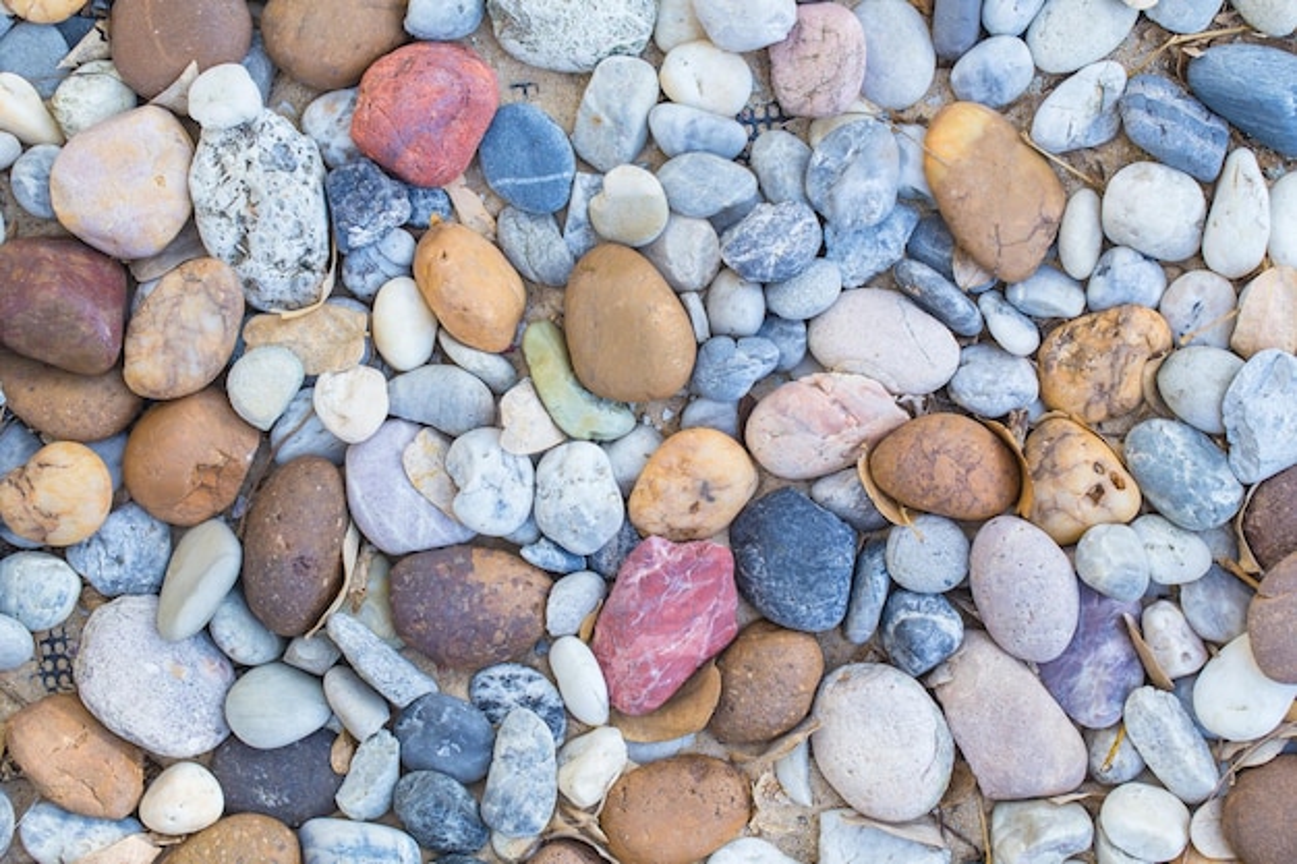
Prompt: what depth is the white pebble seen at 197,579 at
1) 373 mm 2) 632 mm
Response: 2

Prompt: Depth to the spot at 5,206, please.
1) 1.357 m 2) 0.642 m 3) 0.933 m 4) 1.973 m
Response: 2

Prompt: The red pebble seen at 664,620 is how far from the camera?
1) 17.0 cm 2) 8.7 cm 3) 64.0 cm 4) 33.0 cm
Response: 3

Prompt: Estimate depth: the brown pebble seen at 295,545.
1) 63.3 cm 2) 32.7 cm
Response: 1

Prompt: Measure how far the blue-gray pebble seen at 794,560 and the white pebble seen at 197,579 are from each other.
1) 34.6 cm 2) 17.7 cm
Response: 2

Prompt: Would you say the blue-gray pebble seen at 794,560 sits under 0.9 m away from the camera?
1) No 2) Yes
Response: 2

